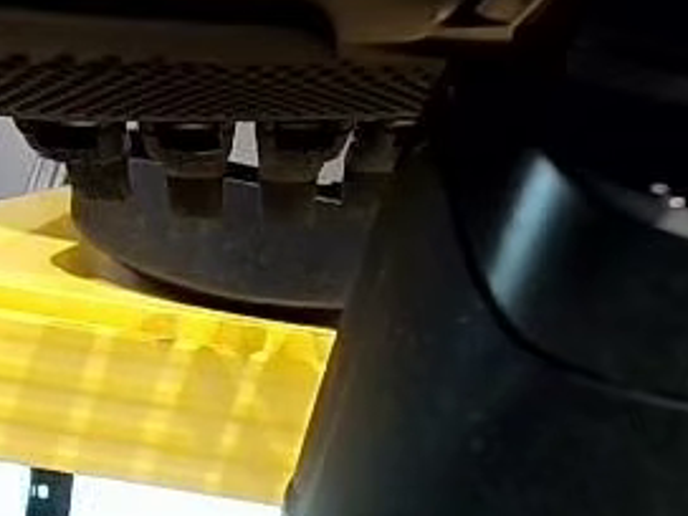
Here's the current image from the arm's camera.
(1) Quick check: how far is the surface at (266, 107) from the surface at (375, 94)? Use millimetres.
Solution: distance from the surface at (266, 107) to the surface at (375, 94) is roughly 13 millimetres
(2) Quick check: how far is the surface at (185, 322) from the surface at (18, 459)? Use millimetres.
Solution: distance from the surface at (185, 322) to the surface at (18, 459) is roughly 70 millimetres
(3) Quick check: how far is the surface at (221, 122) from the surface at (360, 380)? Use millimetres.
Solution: distance from the surface at (221, 122) to the surface at (360, 380) is roughly 38 millimetres
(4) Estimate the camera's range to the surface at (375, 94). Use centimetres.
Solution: The distance from the camera to the surface at (375, 94) is 8.1 centimetres.
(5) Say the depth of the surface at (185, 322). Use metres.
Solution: The surface at (185, 322) sits 0.242 metres from the camera.
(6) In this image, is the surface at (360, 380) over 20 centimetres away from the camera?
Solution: No.
